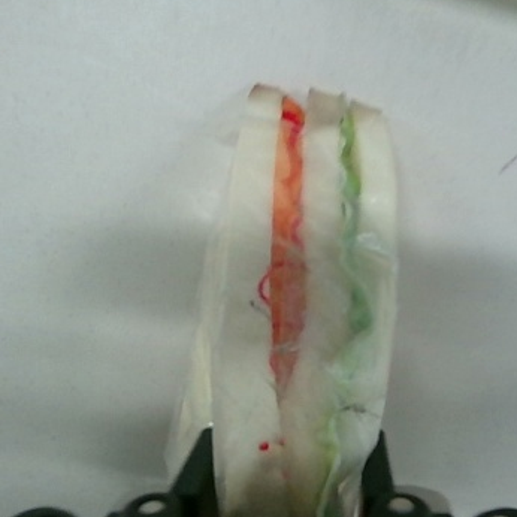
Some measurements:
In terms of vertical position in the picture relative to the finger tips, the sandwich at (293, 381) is further up.
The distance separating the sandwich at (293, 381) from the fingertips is 3.9 cm.
